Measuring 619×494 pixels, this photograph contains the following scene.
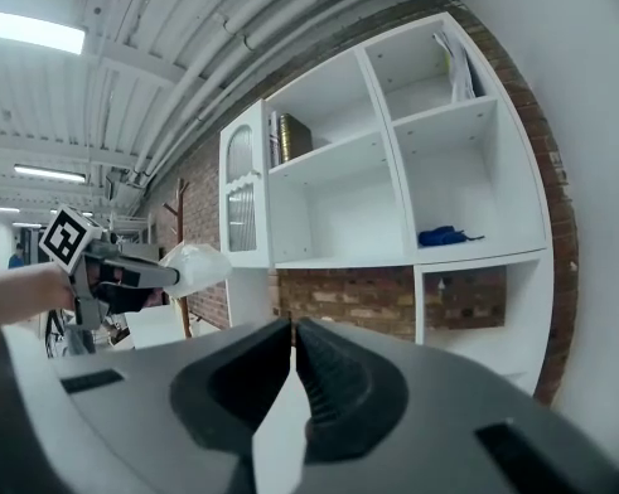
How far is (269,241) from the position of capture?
59.7cm

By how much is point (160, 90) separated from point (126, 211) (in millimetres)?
3869

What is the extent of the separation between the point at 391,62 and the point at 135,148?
3.424 metres

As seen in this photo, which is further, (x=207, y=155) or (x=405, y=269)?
(x=207, y=155)

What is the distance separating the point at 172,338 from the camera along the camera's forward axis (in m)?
1.094

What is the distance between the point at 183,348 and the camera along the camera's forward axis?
0.064 m

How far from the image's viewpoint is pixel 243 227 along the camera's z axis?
0.672 m

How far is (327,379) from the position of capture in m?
0.081

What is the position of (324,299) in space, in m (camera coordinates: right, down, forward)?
(0.070, 0.240, 0.868)

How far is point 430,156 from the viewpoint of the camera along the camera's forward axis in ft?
1.727

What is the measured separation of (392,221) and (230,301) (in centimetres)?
71.0

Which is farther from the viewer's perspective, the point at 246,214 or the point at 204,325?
the point at 204,325

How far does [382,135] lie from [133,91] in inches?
94.53

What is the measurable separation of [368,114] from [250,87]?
111.2 centimetres

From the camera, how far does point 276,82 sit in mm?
988

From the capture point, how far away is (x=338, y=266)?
484mm

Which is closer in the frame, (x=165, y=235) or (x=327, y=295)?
(x=327, y=295)

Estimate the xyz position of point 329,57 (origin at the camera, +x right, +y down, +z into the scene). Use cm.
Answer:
(14.2, -105.3, 76.8)

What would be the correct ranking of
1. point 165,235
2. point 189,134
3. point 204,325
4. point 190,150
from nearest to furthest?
point 204,325 → point 189,134 → point 190,150 → point 165,235

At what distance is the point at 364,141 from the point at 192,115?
1.657 meters

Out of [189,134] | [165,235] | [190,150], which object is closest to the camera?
[189,134]

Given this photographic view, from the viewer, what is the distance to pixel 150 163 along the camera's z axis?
1.822 metres

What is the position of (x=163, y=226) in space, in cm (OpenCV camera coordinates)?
(-202.3, -24.8, 218.9)
